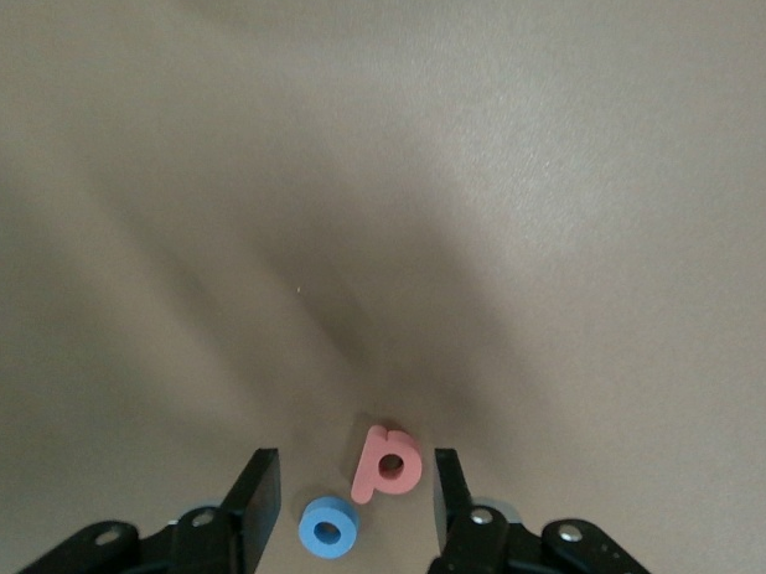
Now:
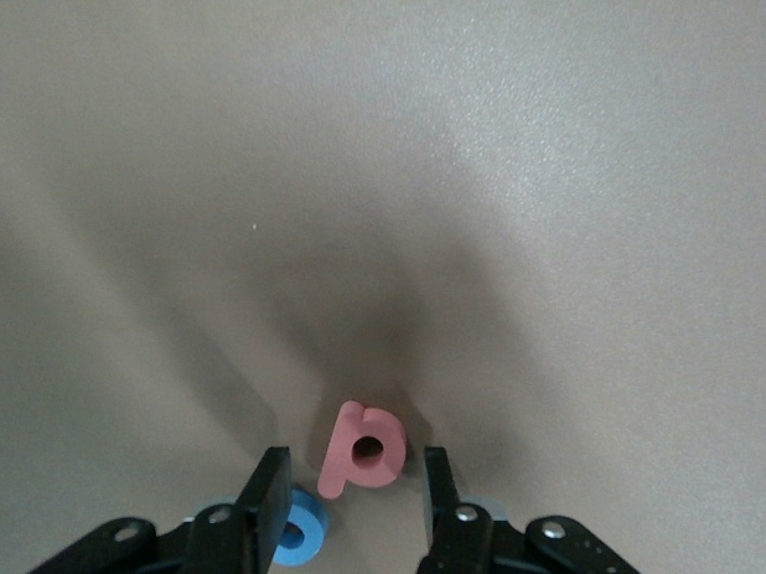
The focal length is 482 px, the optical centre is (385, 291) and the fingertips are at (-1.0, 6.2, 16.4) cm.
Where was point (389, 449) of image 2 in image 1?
[409, 464]
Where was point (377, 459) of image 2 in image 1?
[399, 471]
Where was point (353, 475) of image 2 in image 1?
[380, 484]
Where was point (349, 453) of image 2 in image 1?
[376, 466]
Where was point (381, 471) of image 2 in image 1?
[402, 481]
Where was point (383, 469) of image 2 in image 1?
[404, 479]
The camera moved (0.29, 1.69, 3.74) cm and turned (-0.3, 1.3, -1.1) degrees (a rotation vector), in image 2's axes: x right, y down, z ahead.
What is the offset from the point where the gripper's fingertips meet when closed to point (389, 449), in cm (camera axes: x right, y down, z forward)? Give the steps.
In image 1: (409, 464)
Lens distortion: small
Without the rotation = (409, 464) rotated by (0.3, -1.3, 1.1) degrees = (395, 461)
Parallax in y = 461 - 449 = 12 px
Pixels from centre = 461 - 291 = 170 px
Depth = (focal length * move down - pixels from centre * move ahead) / parallax = (482 * 1.69 - 170 * 3.74) / 12 = (814.58 - 635.8) / 12 = 178.78 / 12 = 14.9 cm
Right of the camera = (x - centre x) * depth / focal length = (389 - 385) * 14.9 / 482 = 0.1 cm
Down from the camera = (y - centre y) * depth / focal length = (449 - 291) * 14.9 / 482 = 4.9 cm
From the fingertips = (right, down, depth) - fingertips = (0.1, 4.9, 14.9) - (-1.0, 6.2, 16.4) = (1.1, -1.3, -1.5) cm
Between the fingers? maybe
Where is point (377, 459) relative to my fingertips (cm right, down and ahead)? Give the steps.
In image 1: (399, 471)
Lens distortion: small
Without the rotation = (399, 471) rotated by (0.3, -1.3, 1.1) degrees = (385, 468)
Parallax in y = 468 - 459 = 9 px, too small to triangulate
Depth ~ 15.8 cm
Right of the camera = (x - centre x) * depth / focal length = (377 - 385) * 15.8 / 482 = -0.3 cm
Down from the camera = (y - centre y) * depth / focal length = (459 - 291) * 15.8 / 482 = 5.5 cm
From the fingertips = (right, down, depth) - fingertips = (-0.3, 5.5, 15.8) - (-1.0, 6.2, 16.4) = (0.7, -0.7, -0.6) cm
Between the fingers? yes
